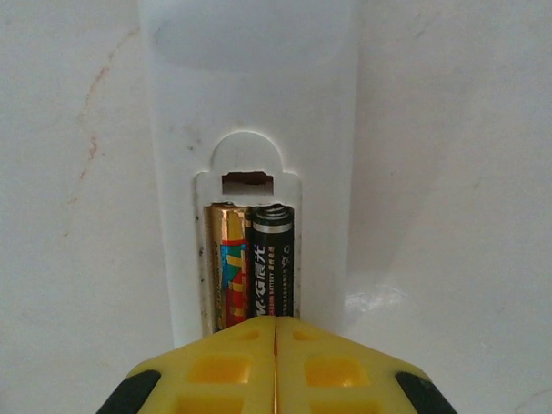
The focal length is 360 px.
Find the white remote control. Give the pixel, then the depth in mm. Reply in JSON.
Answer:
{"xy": [250, 106], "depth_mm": 77}

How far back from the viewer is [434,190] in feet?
0.322

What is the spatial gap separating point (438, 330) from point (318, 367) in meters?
0.059

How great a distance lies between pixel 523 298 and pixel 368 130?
0.069m

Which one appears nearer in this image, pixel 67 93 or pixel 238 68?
pixel 238 68

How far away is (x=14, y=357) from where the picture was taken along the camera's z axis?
0.129 meters

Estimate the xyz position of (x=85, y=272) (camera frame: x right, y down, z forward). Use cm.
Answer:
(-6.2, 2.1, 11.5)

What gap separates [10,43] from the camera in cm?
9.5

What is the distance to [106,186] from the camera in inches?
4.15

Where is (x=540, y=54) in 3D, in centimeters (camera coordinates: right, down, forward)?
(6.4, -3.7, 8.6)

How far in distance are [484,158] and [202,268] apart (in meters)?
0.079

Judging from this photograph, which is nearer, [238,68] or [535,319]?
[238,68]

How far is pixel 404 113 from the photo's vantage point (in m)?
0.093

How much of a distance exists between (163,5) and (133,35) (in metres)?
0.023

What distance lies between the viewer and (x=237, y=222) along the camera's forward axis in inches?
3.37

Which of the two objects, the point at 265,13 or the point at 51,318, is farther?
the point at 51,318

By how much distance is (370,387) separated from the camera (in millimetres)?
60

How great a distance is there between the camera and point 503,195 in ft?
0.319
